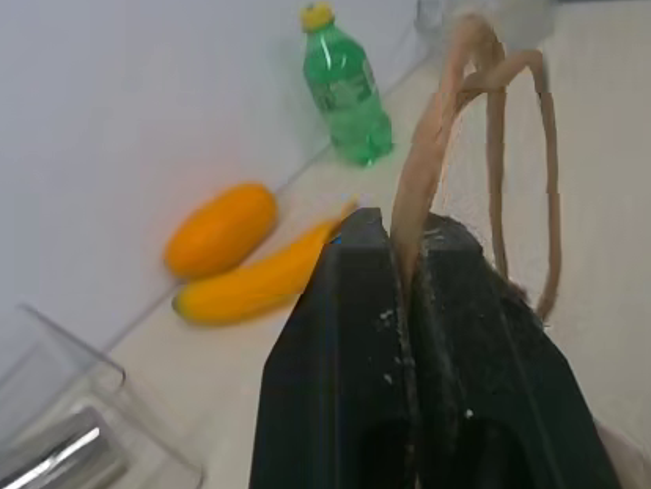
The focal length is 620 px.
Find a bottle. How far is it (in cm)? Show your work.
Position in the image: (335, 65)
Opposite edges: (310, 3), (373, 161)
Size in pixels = √((373 - 310)² + (161 - 3)²) = 170 px
Real size ≈ 16.3 cm
Depth = focal length × real size / size in pixels = 620 × 16.3 / 170 = 59.4 cm
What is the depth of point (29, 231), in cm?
46.9
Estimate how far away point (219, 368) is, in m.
0.450
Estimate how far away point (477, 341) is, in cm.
6.3
